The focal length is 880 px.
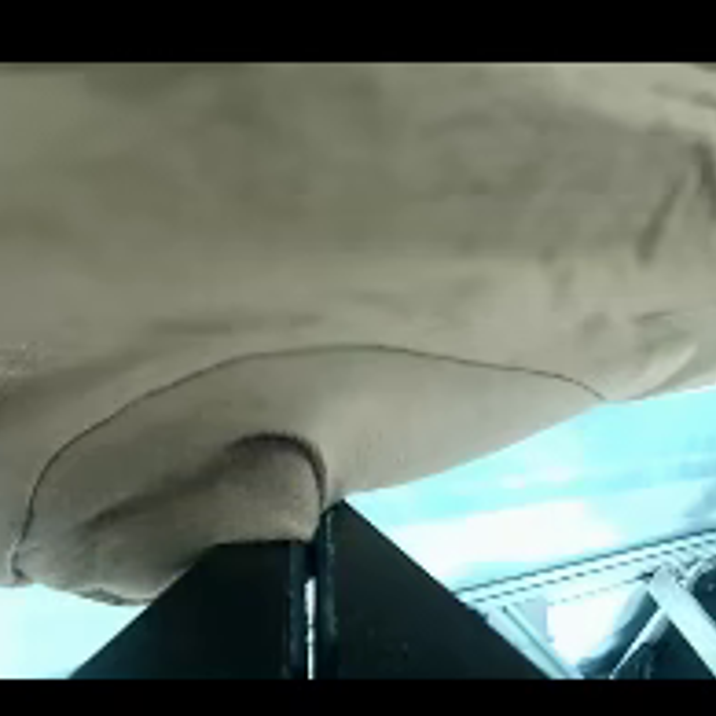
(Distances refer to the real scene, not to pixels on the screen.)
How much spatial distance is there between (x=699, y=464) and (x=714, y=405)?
49 mm

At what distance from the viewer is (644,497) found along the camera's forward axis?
1.733ft

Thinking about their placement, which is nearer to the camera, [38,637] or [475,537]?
[38,637]

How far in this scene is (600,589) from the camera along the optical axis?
0.557 meters

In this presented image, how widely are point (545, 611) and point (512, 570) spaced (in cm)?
4.0

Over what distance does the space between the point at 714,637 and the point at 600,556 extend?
12.3 centimetres

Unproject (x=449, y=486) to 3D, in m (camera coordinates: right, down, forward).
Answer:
(0.041, 0.058, 0.395)

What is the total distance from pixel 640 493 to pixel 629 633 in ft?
0.547

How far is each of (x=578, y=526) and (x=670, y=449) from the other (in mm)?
73

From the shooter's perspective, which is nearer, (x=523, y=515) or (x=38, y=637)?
(x=38, y=637)

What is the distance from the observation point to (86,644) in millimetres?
306

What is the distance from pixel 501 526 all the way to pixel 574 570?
0.332 feet

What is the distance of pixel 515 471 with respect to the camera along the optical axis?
0.423 m

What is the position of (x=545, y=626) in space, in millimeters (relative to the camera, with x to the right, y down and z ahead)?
(103, 148, 486)

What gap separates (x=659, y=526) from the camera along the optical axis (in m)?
0.564

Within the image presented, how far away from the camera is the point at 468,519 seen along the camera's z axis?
42.0cm

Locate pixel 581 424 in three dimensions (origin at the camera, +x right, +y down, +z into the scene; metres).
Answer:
(0.110, 0.033, 0.438)

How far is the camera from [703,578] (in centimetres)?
64.5

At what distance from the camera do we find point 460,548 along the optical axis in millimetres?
431

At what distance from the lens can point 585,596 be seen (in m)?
0.550
